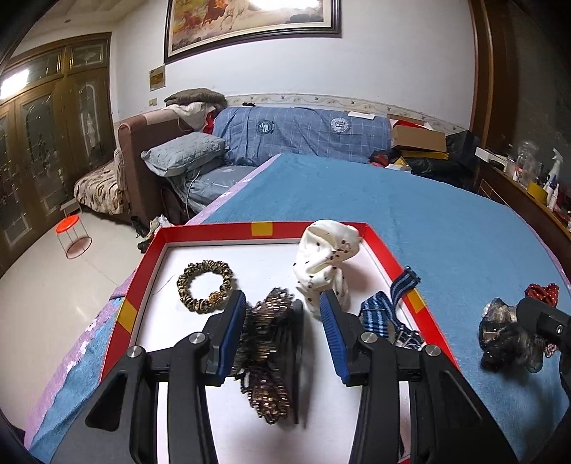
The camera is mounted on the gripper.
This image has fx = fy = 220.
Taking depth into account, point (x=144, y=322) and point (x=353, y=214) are 33.2 cm apart.
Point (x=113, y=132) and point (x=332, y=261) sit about 393.9 cm from each other.
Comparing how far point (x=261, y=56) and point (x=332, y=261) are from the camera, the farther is point (x=261, y=56).
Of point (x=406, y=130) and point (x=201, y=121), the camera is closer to point (x=406, y=130).
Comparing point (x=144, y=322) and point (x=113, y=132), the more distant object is point (x=113, y=132).
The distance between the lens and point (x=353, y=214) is 35.3 cm.
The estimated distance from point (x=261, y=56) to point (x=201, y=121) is 82.8 cm.
